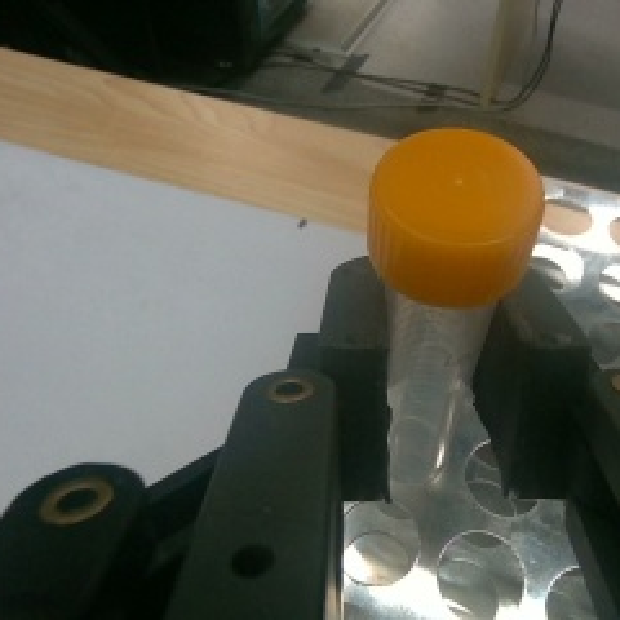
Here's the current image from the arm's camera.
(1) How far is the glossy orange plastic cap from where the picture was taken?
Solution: It's about 6.2 centimetres away.
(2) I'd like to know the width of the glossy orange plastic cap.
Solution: Probably around 1.8 centimetres.
